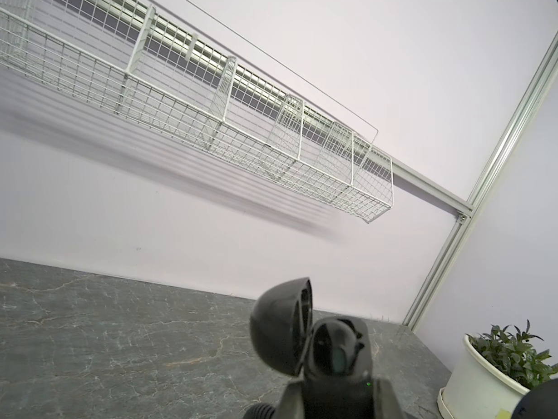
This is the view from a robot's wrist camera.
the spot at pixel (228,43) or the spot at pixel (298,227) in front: the spot at pixel (228,43)
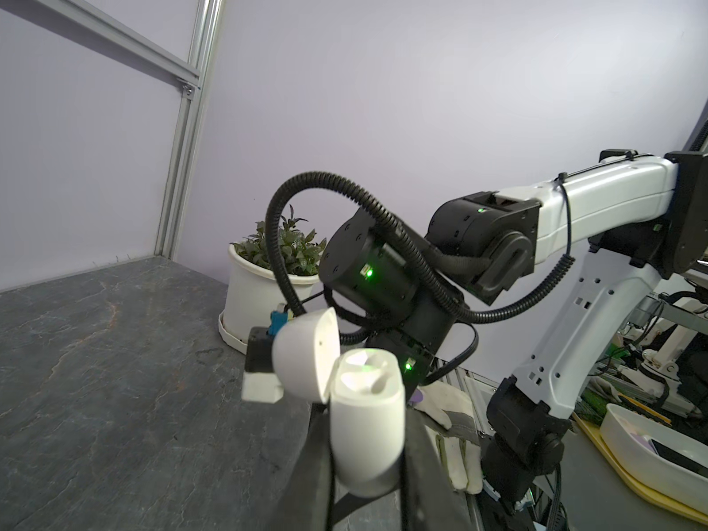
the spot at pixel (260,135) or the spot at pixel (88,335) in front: the spot at pixel (88,335)
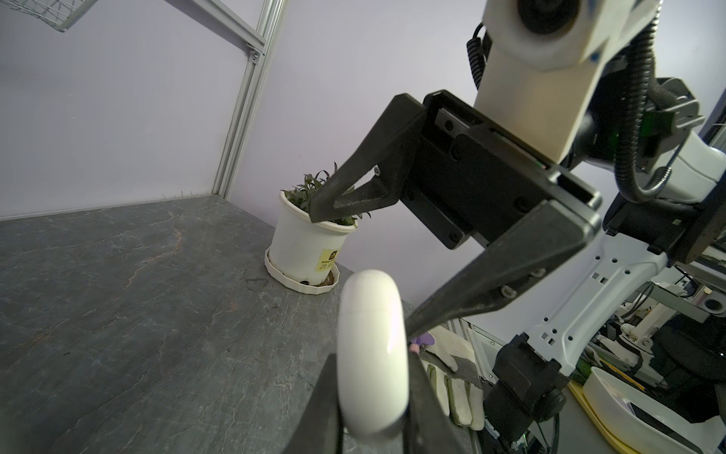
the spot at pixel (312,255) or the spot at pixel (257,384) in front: the spot at pixel (257,384)
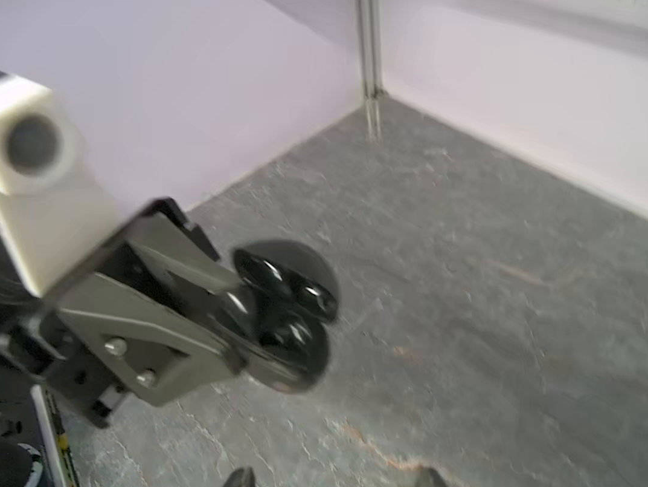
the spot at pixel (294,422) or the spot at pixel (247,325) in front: the spot at pixel (247,325)
